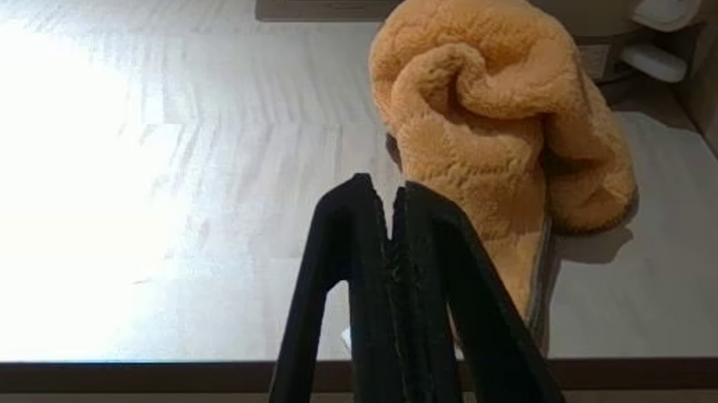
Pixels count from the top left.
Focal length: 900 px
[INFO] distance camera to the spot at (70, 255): 43.1 centimetres.
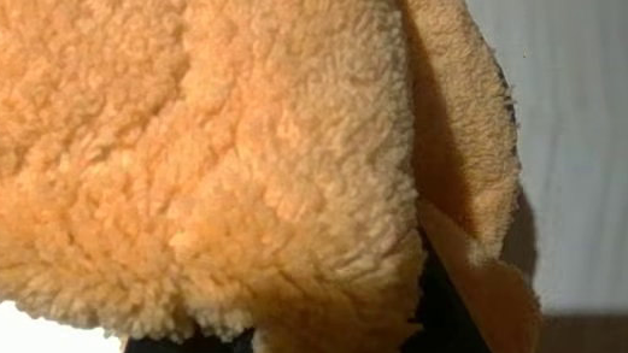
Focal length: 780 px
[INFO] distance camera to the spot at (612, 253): 30.9 centimetres.
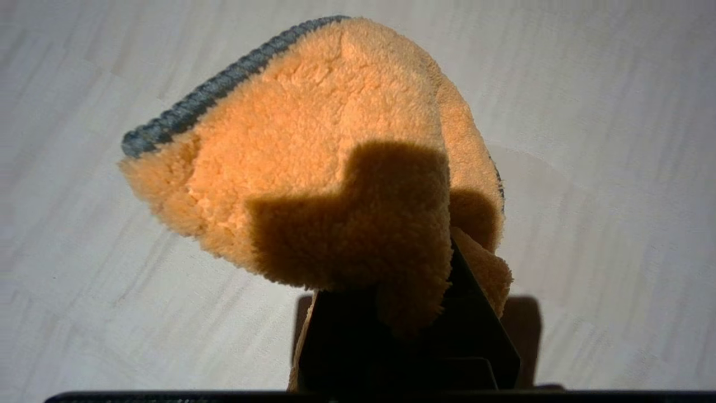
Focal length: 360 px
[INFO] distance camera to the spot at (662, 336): 16.4 centimetres.
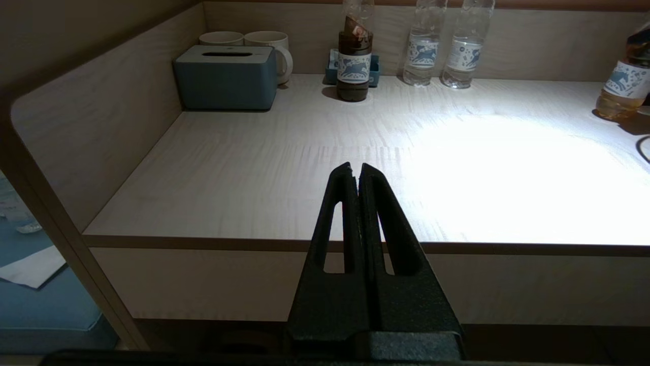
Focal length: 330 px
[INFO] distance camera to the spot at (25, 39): 31.2 centimetres.
